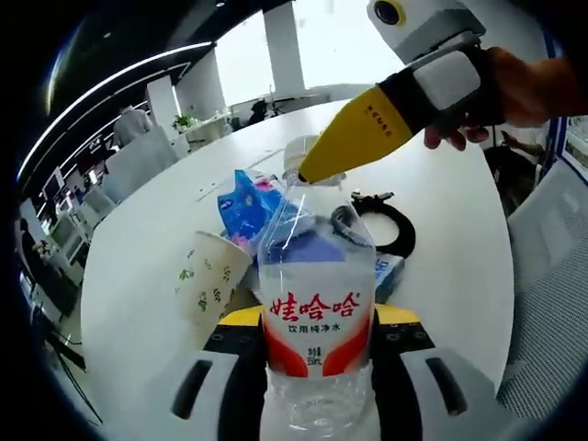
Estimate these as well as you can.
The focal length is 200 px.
[request] Checking: how far is point (409, 199) from my camera right now? Tell me briefly.
[reply] It's roughly 28.1 cm from the lens.
[request] Checking: how far is point (208, 79) from my camera right now? Tell me briefly.
[reply] It's roughly 315.2 cm from the lens.
[request] Checking: how far is point (347, 322) from my camera right now? Tell me briefly.
[reply] It's roughly 7.0 cm from the lens.
[request] Checking: how far is point (332, 271) from my camera right now? Tell me briefly.
[reply] It's roughly 6.8 cm from the lens.
[request] Checking: how far is point (378, 267) from my camera right now? Tell me briefly.
[reply] It's roughly 18.3 cm from the lens.
